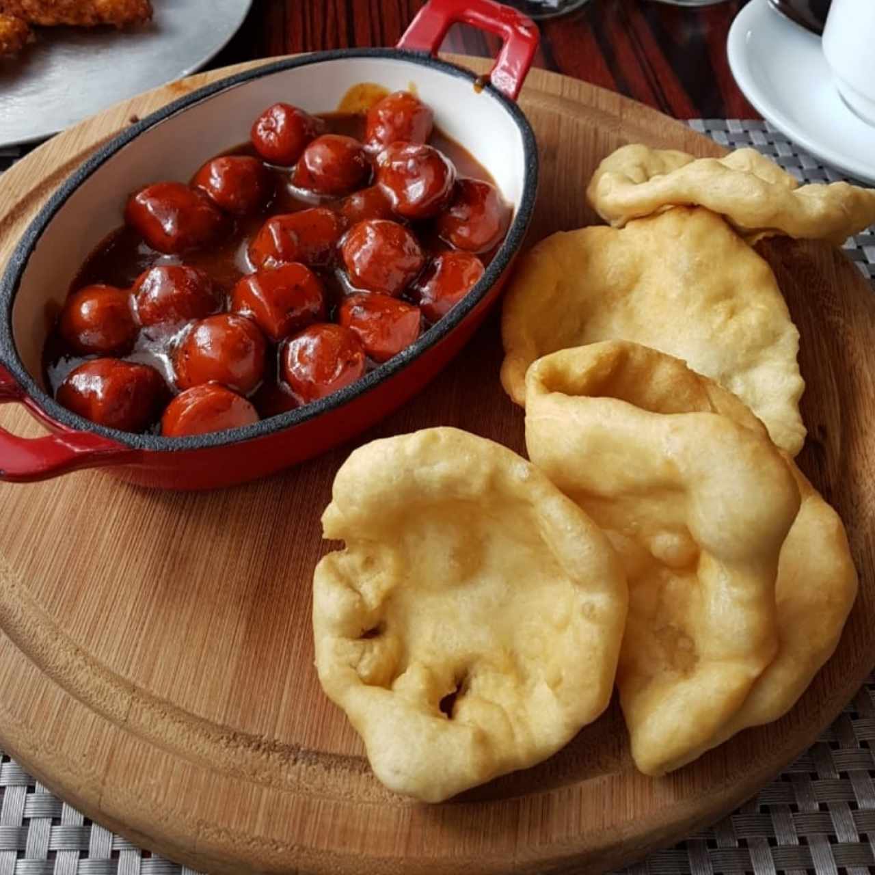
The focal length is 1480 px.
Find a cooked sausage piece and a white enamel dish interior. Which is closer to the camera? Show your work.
Cooked sausage piece: pixel (115, 394), depth: about 39.5 cm
White enamel dish interior: pixel (233, 128), depth: about 47.6 cm
Comparison: 39.5 < 47.6
Answer: cooked sausage piece
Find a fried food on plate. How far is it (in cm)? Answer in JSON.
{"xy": [694, 541], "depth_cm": 35.9}
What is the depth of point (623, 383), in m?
0.382
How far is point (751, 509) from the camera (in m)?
0.337
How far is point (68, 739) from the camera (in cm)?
37.2
